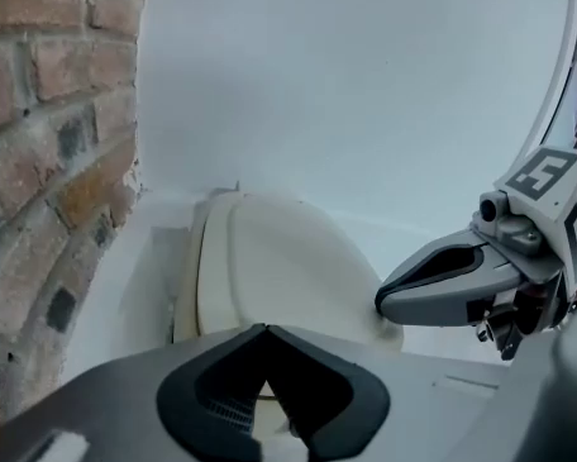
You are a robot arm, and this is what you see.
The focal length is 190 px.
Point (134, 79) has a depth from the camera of 16.9 cm.
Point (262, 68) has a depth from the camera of 21.5 cm.
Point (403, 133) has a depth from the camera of 32.0 cm.
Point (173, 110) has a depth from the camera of 22.2 cm.
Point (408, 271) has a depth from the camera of 14.5 cm.
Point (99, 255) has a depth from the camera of 17.0 cm.
